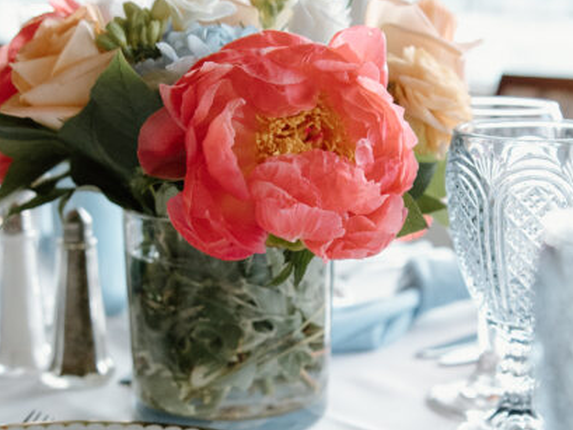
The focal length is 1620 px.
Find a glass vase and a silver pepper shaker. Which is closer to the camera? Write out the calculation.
Glass vase: pixel (224, 335), depth ~ 84.2 cm
Silver pepper shaker: pixel (79, 310), depth ~ 95.7 cm
Comparison: 84.2 < 95.7
Closer: glass vase
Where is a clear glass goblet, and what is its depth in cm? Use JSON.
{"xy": [507, 258], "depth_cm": 83.8}
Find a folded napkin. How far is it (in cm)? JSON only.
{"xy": [399, 306], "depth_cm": 108.1}
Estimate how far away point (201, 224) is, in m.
0.752
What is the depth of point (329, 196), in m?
0.747
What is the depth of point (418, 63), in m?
0.850
